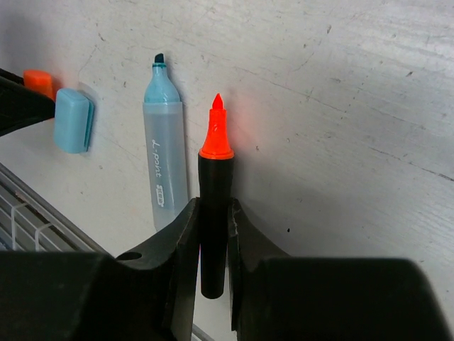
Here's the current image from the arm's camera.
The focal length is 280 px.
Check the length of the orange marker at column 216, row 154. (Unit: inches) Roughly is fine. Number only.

4

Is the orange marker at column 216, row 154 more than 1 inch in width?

no

